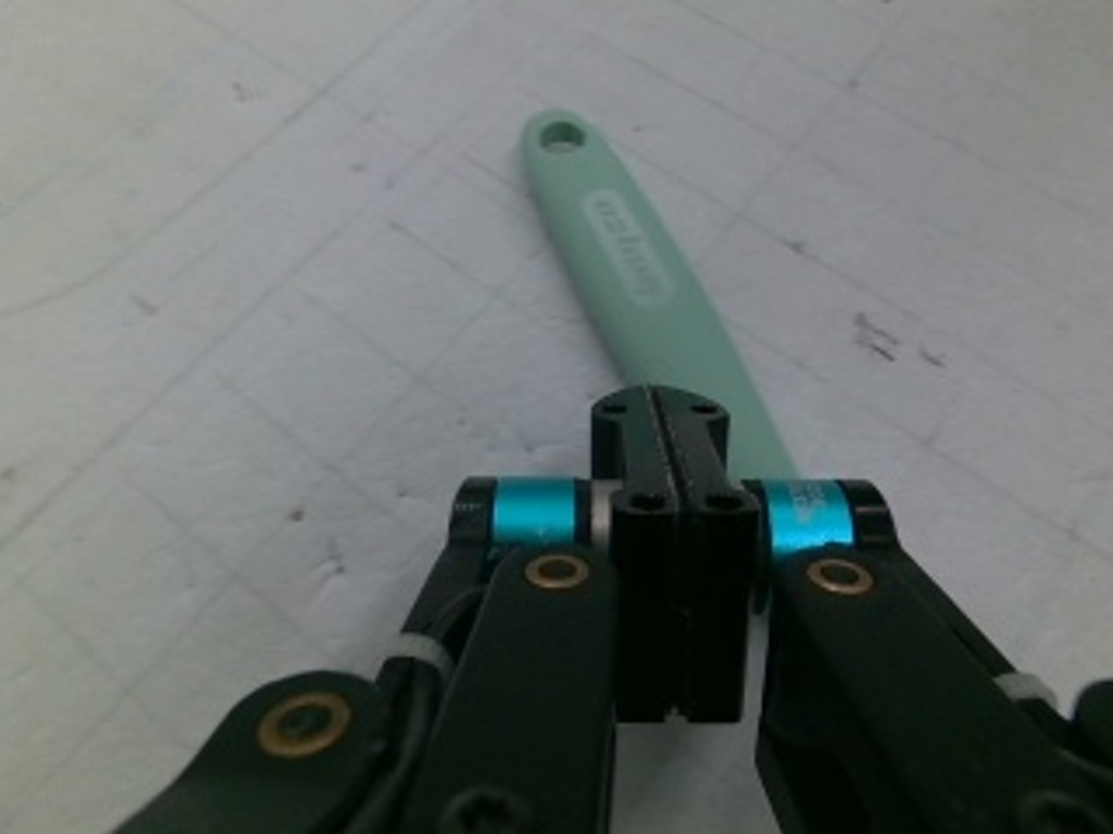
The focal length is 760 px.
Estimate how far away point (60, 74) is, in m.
0.147
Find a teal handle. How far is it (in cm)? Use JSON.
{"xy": [655, 321], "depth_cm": 12.3}
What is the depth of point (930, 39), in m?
0.154
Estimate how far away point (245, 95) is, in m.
0.146
